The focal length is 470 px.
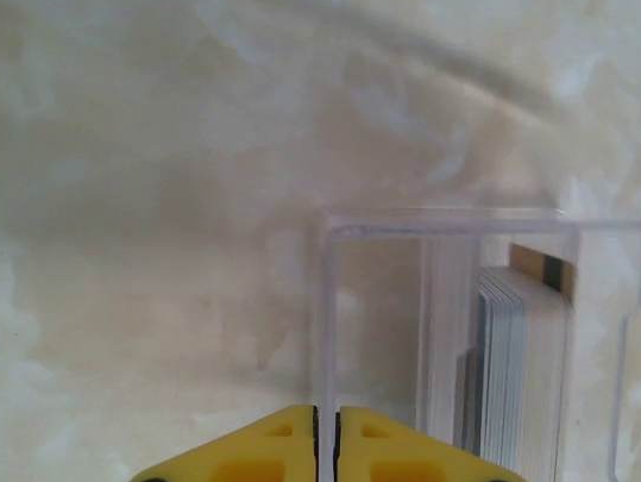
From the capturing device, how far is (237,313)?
0.13 meters

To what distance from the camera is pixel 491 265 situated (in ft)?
0.53

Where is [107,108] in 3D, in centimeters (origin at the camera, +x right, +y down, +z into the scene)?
(-5.2, -3.2, 11.6)

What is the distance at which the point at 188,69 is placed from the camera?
122 mm

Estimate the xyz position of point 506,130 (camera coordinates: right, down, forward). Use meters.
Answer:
(0.063, -0.038, 0.160)

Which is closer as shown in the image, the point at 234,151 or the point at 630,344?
the point at 234,151

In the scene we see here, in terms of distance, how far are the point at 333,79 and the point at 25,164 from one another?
8.3 centimetres

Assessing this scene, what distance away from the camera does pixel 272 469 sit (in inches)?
2.71

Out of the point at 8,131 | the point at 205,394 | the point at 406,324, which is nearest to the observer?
the point at 8,131

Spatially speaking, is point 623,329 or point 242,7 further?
point 623,329

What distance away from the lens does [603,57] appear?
0.566 ft

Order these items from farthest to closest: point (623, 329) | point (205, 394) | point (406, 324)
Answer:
1. point (623, 329)
2. point (406, 324)
3. point (205, 394)

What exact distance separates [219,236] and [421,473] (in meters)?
0.08

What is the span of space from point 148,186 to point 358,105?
0.06 metres

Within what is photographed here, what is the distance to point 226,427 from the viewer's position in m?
0.13

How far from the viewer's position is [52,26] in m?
0.11

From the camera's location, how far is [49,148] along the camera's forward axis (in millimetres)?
112

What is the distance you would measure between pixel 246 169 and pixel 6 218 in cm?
5.9

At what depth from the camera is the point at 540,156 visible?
0.17m

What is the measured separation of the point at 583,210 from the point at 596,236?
1.3 cm

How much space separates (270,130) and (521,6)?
98mm

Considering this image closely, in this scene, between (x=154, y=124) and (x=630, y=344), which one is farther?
(x=630, y=344)

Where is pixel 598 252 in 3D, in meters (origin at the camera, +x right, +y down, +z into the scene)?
(0.109, 0.005, 0.181)
